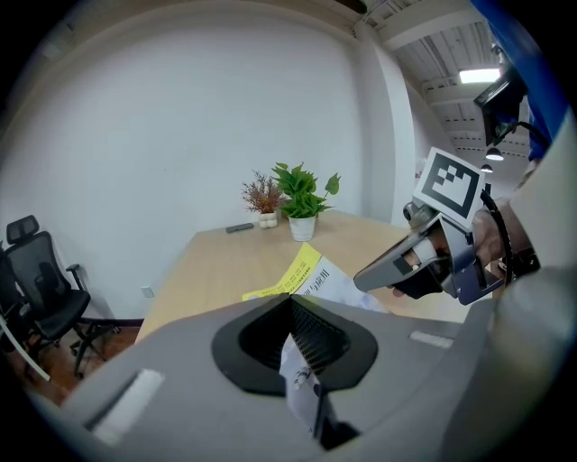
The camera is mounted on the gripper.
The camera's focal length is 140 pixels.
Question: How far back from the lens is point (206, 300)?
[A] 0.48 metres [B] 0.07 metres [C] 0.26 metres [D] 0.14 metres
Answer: C

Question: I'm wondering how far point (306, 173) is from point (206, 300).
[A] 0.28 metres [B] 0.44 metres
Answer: B

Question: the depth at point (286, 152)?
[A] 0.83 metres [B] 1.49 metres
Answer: A

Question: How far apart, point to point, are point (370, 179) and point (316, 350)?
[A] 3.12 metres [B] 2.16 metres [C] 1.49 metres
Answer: C

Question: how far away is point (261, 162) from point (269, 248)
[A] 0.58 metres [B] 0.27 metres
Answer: A

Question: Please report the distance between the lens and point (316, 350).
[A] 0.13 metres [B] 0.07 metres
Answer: B

